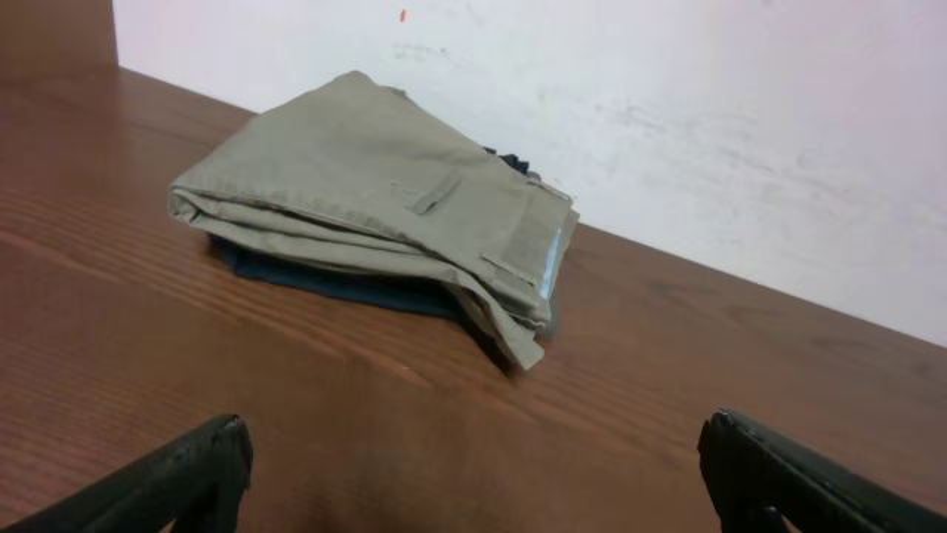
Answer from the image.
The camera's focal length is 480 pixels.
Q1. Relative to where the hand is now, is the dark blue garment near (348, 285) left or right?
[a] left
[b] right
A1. a

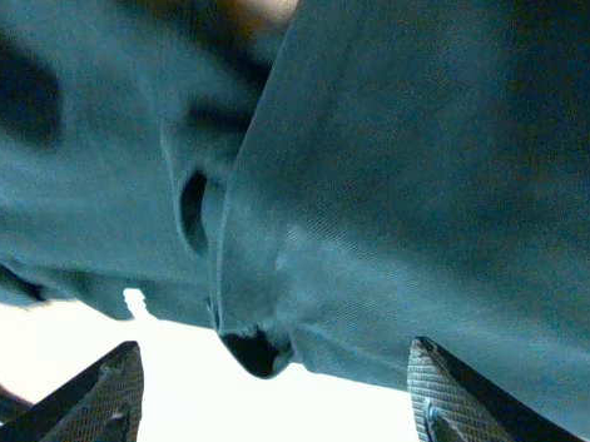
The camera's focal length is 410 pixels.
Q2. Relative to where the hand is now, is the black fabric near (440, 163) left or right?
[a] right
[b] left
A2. a

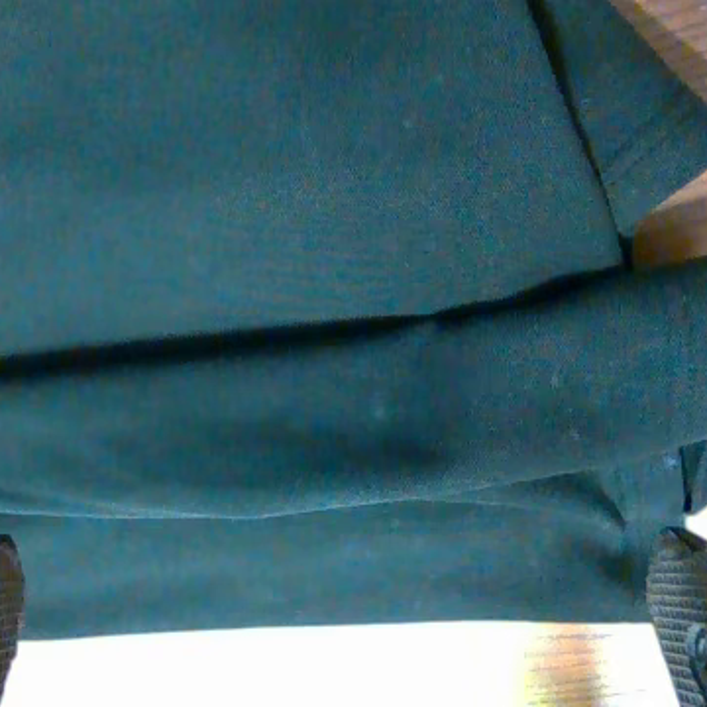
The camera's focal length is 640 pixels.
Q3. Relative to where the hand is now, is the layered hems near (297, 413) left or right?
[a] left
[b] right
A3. a

